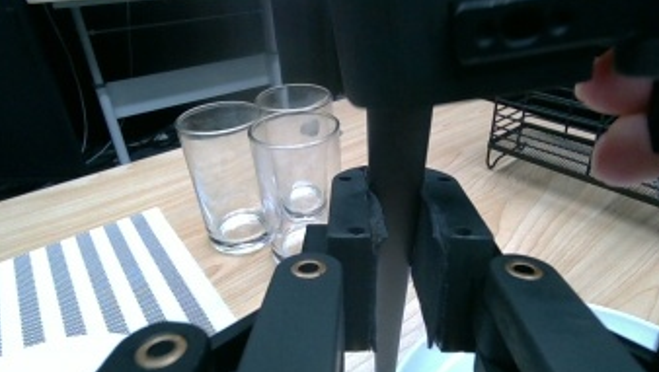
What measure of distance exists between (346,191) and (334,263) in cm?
3.1

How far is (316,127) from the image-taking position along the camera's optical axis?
1.191ft

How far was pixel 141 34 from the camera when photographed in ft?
5.826

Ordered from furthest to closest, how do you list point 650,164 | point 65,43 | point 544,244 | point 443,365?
point 65,43, point 544,244, point 443,365, point 650,164

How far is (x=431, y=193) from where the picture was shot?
0.328ft

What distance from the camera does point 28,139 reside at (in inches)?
55.85

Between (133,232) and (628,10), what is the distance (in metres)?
0.440

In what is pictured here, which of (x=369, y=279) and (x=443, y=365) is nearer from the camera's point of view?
(x=369, y=279)

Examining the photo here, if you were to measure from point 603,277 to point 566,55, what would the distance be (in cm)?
35.6

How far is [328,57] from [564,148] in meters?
1.921

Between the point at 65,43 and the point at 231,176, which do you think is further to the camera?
the point at 65,43

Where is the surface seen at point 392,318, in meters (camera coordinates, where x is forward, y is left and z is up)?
(0.136, -0.021, -0.043)

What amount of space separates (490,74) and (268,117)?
297mm

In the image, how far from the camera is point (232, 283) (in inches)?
15.03

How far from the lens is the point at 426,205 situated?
9.4cm

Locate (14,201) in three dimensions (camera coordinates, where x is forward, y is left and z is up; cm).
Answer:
(42.1, 30.4, -1.5)

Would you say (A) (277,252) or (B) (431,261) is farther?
(A) (277,252)

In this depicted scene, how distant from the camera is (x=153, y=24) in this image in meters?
1.779

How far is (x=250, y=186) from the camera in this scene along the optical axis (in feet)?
1.206

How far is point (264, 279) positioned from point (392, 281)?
0.941 feet

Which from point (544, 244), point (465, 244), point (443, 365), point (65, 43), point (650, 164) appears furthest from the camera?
point (65, 43)

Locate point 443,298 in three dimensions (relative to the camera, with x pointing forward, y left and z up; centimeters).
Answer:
(8.2, -2.2, -2.2)

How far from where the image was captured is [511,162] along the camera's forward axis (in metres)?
0.549
